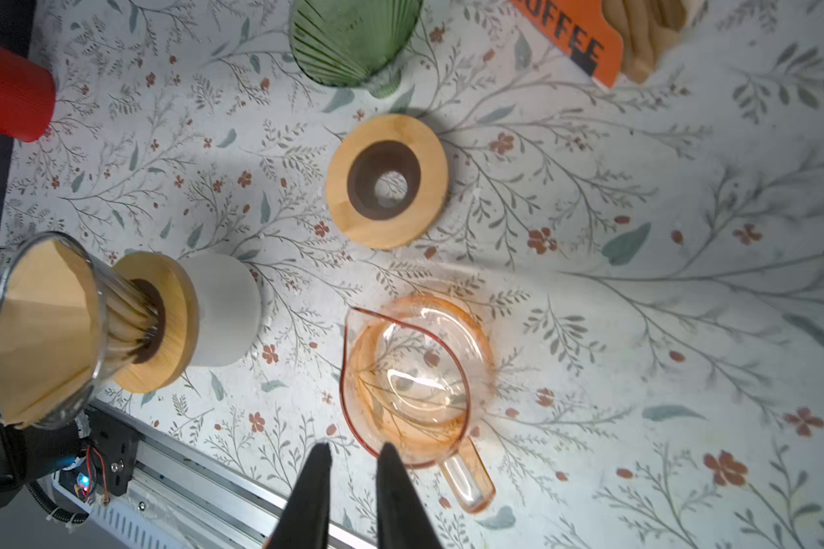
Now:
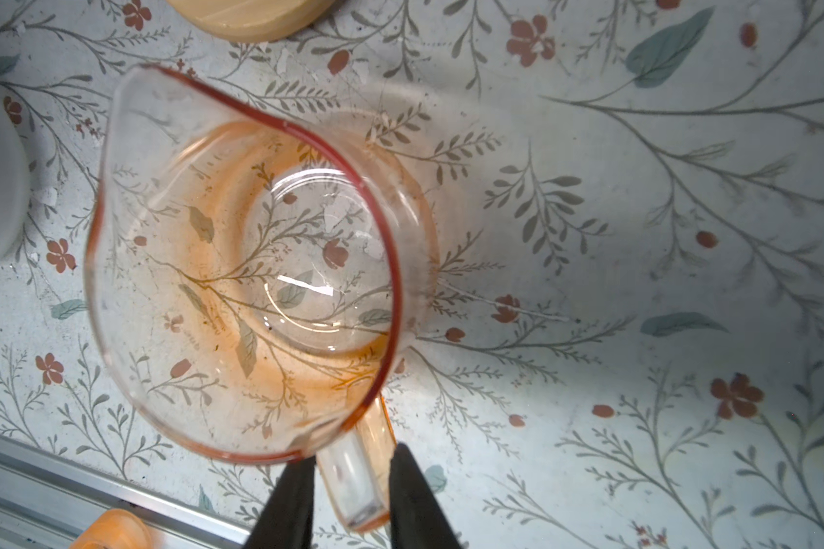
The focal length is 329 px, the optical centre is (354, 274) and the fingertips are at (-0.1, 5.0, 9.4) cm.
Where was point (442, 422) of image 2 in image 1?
[508, 474]
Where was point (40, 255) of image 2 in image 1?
[258, 354]
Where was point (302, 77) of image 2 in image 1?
[409, 259]
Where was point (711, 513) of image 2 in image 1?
out of view
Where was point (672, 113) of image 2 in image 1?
[637, 279]
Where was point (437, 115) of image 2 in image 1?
[489, 280]
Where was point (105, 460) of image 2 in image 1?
[284, 485]
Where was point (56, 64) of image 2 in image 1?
[278, 253]
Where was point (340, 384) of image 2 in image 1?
[437, 443]
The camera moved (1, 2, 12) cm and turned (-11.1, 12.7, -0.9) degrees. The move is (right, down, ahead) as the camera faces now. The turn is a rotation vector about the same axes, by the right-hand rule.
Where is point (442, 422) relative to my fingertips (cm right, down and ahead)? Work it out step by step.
Same point in image 1: (508, 474)
Lens distortion: small, but non-square pixels can throw off triangulation
Depth by eye ≈ 15.8 cm
Right of the camera ≈ 4.2 cm
Down from the camera ≈ 6.7 cm
Offset = (right, down, depth) − fingertips = (4.2, 6.7, 15.8) − (-0.1, 5.0, 9.4) = (4.3, 1.7, 6.4) cm
Between the fingers? no
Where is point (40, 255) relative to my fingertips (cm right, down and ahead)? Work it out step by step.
Same point in image 1: (258, 354)
Lens distortion: small
Without the rotation = (258, 354) rotated by (11.1, -12.7, 0.9) degrees = (175, 291)
Parallax in x = 175 − 40 = 135 px
Pixels from centre = 175 − 354 = -179 px
Depth = (focal length × move right − pixels from centre × move ahead) / parallax = (329 × 1 − (-179) × 12) / 135 = (329 − (-2148)) / 135 = 2477 / 135 = 18.3 cm
Right of the camera = (x − centre x) × depth / focal length = (40 − 354) × 18.3 / 329 = -17.5 cm
Down from the camera = (y − centre y) × depth / focal length = (255 − 274) × 18.3 / 329 = -1.1 cm
Offset = (right, down, depth) − fingertips = (-17.5, -1.1, 18.3) − (-0.1, 5.0, 9.4) = (-17.4, -6.1, 8.9) cm
Between the fingers? no
